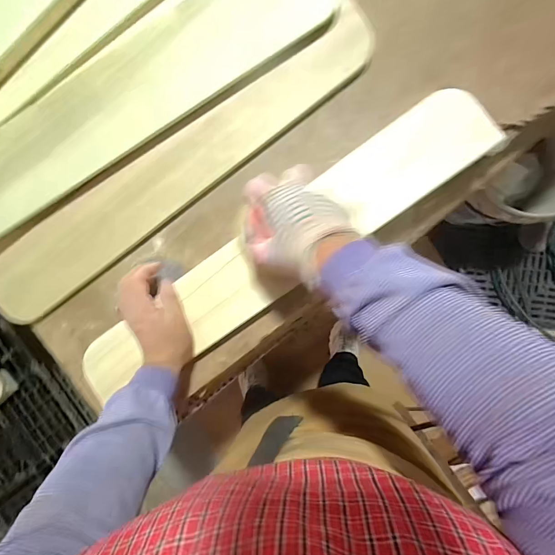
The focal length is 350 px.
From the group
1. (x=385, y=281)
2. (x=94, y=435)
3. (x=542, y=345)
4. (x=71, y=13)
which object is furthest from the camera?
(x=71, y=13)

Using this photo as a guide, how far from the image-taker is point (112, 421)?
1.068 ft

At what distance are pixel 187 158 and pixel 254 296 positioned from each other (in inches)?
8.11

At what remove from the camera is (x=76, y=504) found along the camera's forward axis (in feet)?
0.867

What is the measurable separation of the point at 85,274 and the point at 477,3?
2.046 feet

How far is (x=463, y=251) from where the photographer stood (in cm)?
122.4

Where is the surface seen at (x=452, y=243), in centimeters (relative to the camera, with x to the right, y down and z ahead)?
(59.2, -11.4, 123.0)

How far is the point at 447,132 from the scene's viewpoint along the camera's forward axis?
44.0 cm

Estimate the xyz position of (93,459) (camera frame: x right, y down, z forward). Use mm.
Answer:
(-164, 162, 294)

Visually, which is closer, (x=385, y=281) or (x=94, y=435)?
(x=385, y=281)

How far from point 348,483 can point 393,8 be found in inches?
21.07

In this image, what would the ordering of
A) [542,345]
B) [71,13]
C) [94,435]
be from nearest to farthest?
[542,345] < [94,435] < [71,13]

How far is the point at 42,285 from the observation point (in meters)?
0.470

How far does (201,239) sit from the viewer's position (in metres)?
0.485

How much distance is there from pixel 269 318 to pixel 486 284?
41.13 inches

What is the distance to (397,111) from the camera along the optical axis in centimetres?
47.0

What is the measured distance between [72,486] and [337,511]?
23.0 centimetres

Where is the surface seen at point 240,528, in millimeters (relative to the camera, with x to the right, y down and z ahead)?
(-18, 123, 163)

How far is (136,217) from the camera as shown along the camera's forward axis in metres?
0.475

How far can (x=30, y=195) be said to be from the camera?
44.7cm

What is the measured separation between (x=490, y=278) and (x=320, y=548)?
51.26 inches

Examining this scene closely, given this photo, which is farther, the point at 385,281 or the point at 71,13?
the point at 71,13

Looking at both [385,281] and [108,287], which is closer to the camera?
[385,281]
